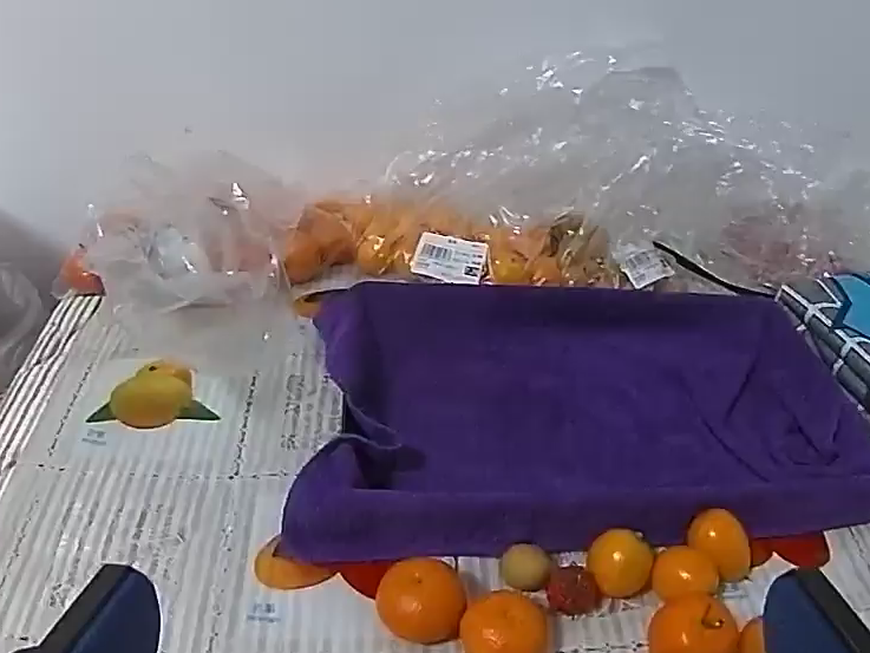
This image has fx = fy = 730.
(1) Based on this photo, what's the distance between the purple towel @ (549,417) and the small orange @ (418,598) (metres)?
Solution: 0.176m
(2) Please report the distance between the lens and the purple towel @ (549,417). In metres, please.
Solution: 0.458m
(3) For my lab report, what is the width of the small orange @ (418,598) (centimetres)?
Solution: 4.1cm
